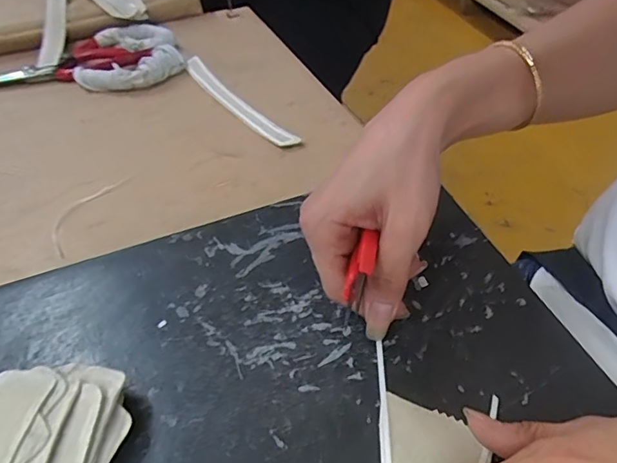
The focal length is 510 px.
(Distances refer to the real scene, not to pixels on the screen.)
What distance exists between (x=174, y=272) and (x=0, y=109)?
11.90 inches

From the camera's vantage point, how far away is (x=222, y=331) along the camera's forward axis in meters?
0.29

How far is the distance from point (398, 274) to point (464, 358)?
6.2cm

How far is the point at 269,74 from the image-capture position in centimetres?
53.7

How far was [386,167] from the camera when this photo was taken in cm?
25.3

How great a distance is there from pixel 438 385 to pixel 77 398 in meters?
0.18

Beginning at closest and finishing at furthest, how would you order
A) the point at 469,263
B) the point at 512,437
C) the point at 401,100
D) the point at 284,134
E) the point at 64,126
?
1. the point at 512,437
2. the point at 401,100
3. the point at 469,263
4. the point at 284,134
5. the point at 64,126

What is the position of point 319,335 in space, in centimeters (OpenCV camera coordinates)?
(0.7, 6.0, 28.3)

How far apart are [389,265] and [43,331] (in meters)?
0.20

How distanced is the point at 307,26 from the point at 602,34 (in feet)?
2.41

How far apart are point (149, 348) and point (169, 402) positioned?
0.04 meters

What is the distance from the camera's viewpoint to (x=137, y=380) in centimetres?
27.0

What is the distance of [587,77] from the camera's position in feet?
1.07

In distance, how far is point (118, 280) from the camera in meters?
0.32

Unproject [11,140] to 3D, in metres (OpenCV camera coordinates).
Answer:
(-0.254, -0.076, 0.468)

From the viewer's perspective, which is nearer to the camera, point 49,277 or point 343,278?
point 343,278

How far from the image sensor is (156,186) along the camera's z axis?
16.46 inches

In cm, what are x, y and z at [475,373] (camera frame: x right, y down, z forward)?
(9.0, 7.6, 26.0)

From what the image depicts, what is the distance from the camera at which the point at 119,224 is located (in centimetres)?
38.8

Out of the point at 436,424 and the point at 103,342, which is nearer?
the point at 436,424

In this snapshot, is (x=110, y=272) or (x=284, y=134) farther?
(x=284, y=134)

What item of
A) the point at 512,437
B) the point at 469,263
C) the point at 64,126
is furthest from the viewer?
the point at 64,126

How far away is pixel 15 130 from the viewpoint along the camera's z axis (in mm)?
482
